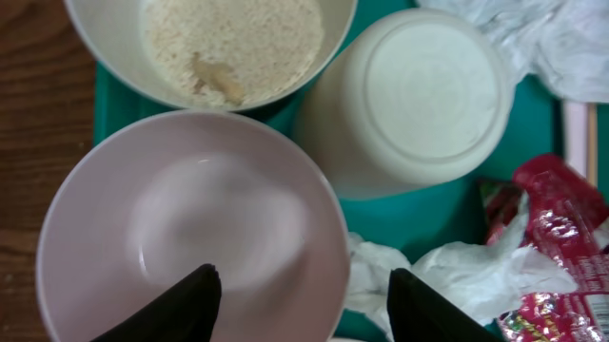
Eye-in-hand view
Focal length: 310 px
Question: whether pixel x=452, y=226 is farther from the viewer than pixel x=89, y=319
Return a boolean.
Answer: True

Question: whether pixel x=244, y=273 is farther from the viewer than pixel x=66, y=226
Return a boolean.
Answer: True

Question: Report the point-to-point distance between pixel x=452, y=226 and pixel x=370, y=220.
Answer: 51 millimeters

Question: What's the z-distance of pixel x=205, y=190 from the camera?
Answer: 158 millimeters

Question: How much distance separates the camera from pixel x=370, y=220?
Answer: 180 millimeters

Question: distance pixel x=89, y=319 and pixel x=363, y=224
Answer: 137 millimeters

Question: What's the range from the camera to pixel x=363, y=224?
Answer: 179 millimeters

